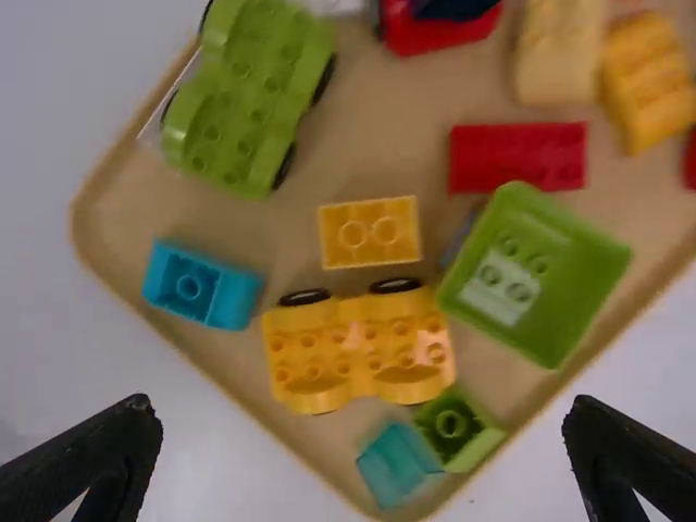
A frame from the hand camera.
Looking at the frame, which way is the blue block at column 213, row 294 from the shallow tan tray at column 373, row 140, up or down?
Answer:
down
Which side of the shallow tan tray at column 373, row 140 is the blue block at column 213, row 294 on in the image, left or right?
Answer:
left
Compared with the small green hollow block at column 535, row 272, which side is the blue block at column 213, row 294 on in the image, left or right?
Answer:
left
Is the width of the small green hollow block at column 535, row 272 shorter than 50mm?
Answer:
No.
